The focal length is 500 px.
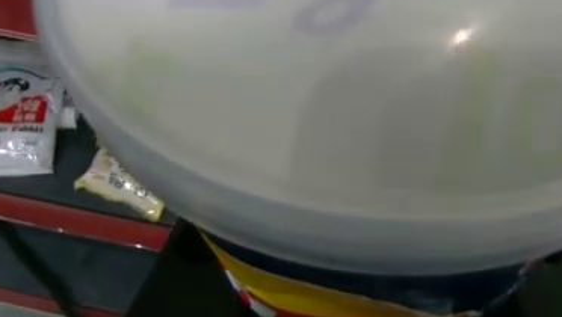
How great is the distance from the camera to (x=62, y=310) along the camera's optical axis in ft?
3.50

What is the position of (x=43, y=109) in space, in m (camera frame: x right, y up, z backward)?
(-0.347, 0.073, -0.747)

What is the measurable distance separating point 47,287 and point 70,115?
485 millimetres

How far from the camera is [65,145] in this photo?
30.12 inches

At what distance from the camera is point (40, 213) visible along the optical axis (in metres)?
0.74

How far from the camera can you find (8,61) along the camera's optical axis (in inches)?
30.58

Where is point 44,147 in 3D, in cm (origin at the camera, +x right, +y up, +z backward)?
(-34.0, 1.7, -74.0)

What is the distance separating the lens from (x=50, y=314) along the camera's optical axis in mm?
1099

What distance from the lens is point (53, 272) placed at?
108.7 centimetres

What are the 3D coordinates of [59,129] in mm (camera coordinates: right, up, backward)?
(-333, 45, -772)

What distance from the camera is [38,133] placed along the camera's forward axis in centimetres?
74.0

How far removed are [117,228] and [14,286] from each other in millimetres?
503

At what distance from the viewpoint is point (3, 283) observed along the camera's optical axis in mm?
1079

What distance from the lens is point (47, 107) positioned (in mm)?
748

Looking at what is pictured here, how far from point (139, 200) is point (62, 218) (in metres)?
0.12
